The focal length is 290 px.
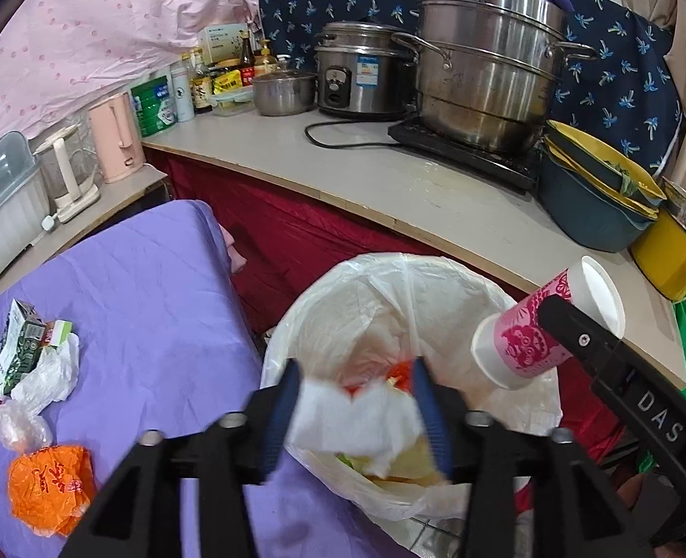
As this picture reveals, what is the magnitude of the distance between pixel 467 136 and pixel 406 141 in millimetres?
111

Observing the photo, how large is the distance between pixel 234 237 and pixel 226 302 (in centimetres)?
53.0

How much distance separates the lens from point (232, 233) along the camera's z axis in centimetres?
78.1

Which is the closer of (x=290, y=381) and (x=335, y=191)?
(x=290, y=381)

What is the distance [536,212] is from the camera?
1.255 feet

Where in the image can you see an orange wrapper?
(52, 490)

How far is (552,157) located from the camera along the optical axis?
12.47 inches

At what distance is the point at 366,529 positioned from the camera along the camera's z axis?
169 mm

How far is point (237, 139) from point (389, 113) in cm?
36.9

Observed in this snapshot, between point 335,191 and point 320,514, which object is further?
point 335,191

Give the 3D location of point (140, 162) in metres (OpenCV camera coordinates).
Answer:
(-0.585, -0.336, 0.644)

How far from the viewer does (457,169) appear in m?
0.464

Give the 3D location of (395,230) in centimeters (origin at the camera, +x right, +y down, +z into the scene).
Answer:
(6.5, -6.0, 35.1)

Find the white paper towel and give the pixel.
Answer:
(359,418)

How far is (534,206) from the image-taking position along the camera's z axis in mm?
396

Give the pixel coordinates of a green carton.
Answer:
[19, 350]

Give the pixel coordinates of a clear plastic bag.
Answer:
[36, 392]

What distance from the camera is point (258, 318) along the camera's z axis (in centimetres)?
90.9

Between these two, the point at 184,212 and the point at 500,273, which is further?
the point at 184,212

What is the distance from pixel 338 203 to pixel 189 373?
0.901ft

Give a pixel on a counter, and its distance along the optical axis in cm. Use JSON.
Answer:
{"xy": [402, 188], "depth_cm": 39.7}

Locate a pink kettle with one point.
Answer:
(117, 138)

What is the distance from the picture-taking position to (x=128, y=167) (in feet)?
1.994
